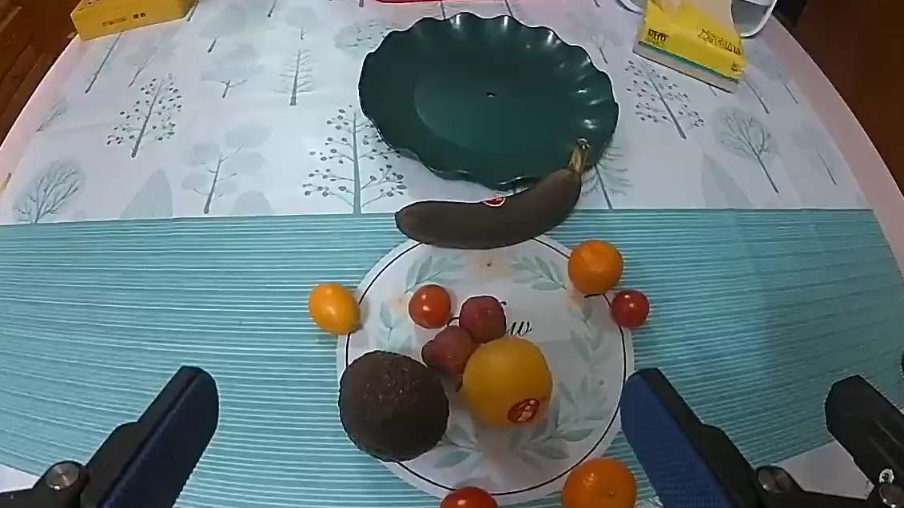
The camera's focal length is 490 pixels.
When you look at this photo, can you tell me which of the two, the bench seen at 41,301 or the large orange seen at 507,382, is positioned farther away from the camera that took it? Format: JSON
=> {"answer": "bench"}
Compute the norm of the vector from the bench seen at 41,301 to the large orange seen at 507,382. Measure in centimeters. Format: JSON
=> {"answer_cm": 37.6}
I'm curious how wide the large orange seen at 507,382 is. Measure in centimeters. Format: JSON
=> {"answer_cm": 5.3}
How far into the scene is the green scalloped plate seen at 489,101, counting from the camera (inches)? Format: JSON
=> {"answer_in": 17.5}
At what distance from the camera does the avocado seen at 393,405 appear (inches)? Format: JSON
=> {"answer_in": 9.5}
